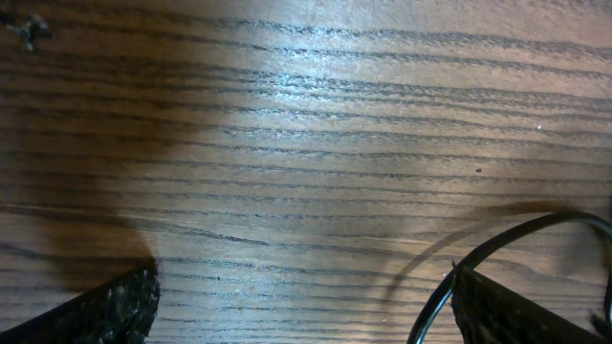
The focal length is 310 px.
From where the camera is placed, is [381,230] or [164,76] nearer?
[164,76]

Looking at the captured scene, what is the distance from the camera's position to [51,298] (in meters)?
0.090

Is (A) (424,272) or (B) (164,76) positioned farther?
(A) (424,272)

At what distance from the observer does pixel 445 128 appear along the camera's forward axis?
0.109 m

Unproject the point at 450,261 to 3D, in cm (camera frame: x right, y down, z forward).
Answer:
(6.1, 3.8, 13.2)

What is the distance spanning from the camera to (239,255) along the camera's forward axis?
0.103 meters

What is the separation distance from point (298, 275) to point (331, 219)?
24 millimetres

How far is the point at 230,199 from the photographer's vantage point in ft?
0.314

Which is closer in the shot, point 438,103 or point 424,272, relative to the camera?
point 438,103

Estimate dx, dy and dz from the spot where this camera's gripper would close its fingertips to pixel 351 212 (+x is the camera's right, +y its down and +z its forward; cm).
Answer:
(1.7, -1.9, 1.4)

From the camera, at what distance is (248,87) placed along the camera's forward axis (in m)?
0.087

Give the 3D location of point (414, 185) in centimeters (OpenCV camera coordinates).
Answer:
(3.9, 0.5, 11.4)

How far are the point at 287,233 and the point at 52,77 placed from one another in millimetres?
76

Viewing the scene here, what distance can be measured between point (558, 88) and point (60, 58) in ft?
0.531

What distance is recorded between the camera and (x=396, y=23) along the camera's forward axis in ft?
0.303

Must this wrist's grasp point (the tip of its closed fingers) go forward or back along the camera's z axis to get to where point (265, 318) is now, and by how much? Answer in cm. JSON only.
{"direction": "forward", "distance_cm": 1.9}

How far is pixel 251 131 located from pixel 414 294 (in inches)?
3.89

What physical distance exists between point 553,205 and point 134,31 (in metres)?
0.174

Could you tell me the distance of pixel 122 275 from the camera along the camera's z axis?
0.082m

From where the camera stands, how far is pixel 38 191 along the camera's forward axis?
80mm

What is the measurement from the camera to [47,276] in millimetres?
88

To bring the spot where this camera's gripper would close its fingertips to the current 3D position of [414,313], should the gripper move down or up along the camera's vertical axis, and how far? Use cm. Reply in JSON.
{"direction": "down", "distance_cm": 2.9}

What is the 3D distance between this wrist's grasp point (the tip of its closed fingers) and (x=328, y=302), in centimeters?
3.1

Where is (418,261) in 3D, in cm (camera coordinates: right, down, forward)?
(4.5, 3.6, 12.7)

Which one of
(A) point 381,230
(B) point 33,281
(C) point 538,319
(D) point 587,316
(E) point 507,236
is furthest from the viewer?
(D) point 587,316

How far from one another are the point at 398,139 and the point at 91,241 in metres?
0.099

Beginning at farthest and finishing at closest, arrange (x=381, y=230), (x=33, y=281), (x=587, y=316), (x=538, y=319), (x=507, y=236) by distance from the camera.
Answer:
(x=587, y=316) > (x=507, y=236) > (x=381, y=230) > (x=33, y=281) > (x=538, y=319)
